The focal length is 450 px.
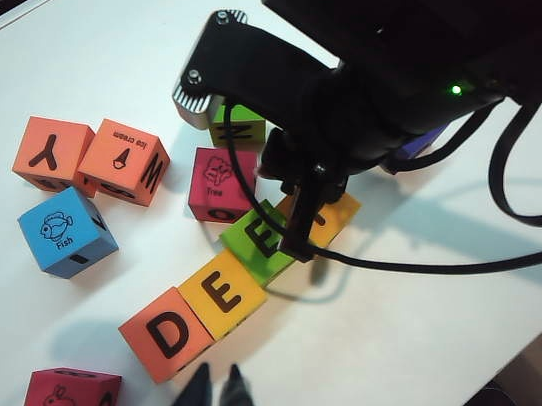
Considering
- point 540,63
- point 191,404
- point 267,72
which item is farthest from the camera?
point 267,72

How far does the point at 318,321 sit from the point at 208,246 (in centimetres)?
11.6

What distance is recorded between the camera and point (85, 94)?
1.465 ft

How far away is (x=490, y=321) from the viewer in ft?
1.282

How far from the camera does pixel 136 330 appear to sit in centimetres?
33.5

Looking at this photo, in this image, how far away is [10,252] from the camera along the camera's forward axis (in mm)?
401

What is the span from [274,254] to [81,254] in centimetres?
15.6

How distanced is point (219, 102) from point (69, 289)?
0.769 ft

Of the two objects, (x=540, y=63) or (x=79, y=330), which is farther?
(x=79, y=330)

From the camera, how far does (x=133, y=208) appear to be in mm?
414

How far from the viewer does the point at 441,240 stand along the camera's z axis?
410mm

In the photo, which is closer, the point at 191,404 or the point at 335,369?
the point at 191,404

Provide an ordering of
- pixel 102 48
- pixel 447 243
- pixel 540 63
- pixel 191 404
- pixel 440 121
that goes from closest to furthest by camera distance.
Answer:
1. pixel 191 404
2. pixel 540 63
3. pixel 440 121
4. pixel 447 243
5. pixel 102 48

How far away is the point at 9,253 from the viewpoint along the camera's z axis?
15.77 inches

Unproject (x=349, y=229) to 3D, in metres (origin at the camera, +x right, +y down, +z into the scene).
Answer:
(0.071, 0.024, 0.412)

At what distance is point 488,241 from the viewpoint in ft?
1.347

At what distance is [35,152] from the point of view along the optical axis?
373 millimetres

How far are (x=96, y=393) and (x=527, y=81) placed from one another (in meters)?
0.323

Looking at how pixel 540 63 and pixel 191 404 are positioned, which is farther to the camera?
pixel 540 63

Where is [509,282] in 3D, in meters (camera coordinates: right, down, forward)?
(0.207, 0.069, 0.401)

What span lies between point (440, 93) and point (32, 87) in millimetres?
406

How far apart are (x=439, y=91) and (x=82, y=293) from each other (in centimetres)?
33.2

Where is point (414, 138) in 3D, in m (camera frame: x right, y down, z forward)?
(0.074, -0.033, 0.236)
